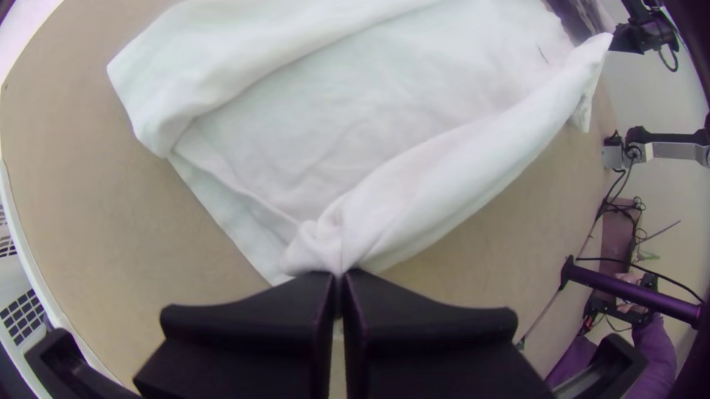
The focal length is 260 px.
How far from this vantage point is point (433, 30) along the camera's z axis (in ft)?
0.628

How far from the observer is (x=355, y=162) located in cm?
18.5

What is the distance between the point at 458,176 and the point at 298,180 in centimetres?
10.5

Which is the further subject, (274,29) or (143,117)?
(274,29)

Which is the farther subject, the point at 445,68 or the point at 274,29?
the point at 445,68

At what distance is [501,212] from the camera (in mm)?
232

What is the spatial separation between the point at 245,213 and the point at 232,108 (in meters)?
0.075

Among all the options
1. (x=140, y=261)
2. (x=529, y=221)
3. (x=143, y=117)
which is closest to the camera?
(x=143, y=117)

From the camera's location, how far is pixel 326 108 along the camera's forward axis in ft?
0.577

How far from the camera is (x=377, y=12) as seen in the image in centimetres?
17.7

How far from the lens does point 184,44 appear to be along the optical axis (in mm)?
136

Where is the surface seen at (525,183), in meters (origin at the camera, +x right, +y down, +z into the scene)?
(0.222, -0.025, 0.241)

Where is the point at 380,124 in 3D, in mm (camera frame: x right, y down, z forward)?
(33, -61, 187)

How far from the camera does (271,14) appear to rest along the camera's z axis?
0.513 ft

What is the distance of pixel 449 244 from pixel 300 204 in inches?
5.47

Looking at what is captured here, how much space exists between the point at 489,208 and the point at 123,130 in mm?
335

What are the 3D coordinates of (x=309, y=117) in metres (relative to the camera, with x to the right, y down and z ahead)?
(-0.020, -0.062, 0.174)

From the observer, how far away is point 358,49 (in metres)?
0.177

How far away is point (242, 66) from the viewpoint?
0.478 ft

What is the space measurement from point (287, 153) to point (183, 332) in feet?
0.478

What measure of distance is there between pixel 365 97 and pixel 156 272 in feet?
0.690

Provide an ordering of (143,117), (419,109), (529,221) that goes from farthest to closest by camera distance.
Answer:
(529,221), (419,109), (143,117)

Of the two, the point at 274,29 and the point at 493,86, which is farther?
the point at 493,86
